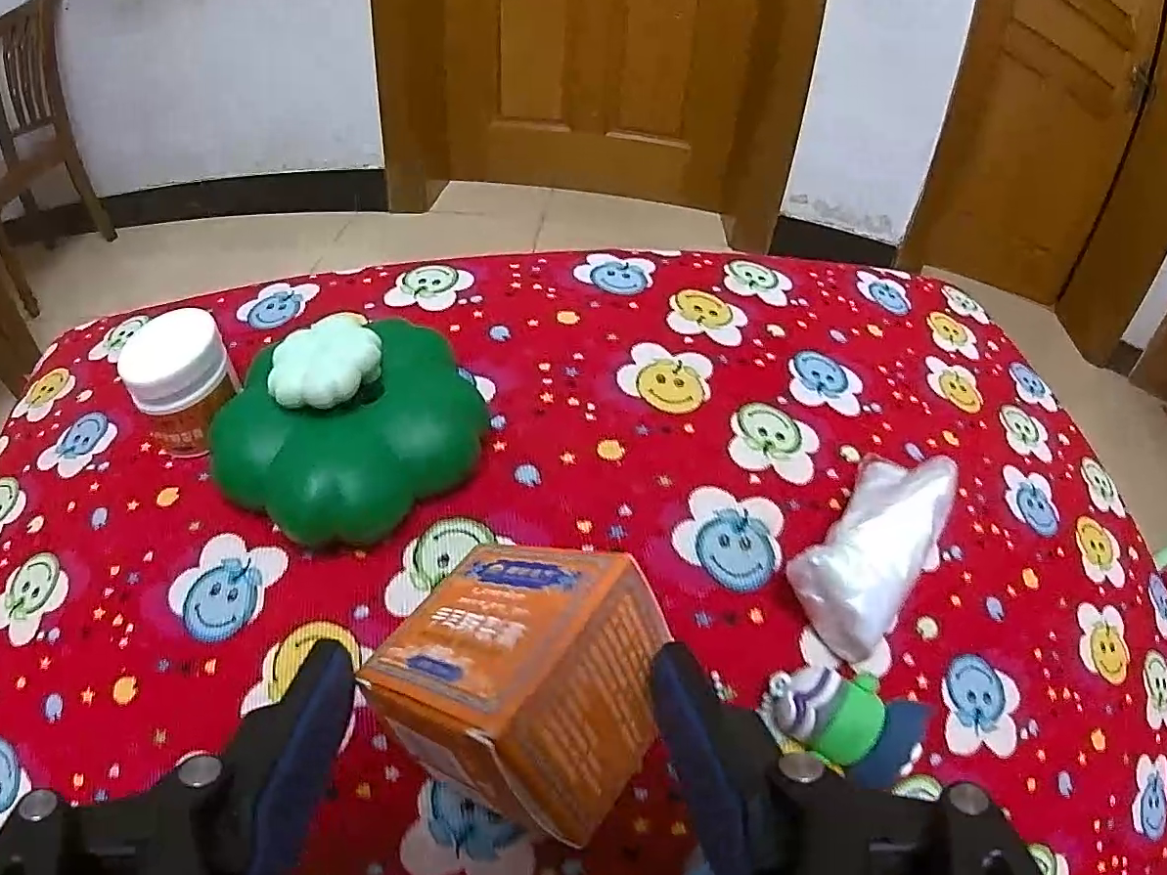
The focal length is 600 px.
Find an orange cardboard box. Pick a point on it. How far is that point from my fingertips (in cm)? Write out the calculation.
Where the fingertips would meet: at (511, 653), depth ≈ 13.1 cm
Orange cardboard box: at (516, 681), depth ≈ 10.0 cm
Ahead = object depth - fingertip depth = 10.0 - 13.1 = -3.1 cm
Right of the fingertips ≈ 0.1 cm
Down from the fingertips ≈ -0.3 cm
Straight-line distance = sqrt(ahead^2 + right^2 + down^2) = sqrt((-3.1)^2 + 0.1^2 + (-0.3)^2) = 3.1 cm
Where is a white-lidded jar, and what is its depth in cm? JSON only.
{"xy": [178, 377], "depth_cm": 17.8}
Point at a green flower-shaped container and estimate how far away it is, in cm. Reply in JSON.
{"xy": [341, 474], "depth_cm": 17.1}
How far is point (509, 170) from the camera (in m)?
1.489
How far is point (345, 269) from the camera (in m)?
1.284
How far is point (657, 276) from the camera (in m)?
0.266
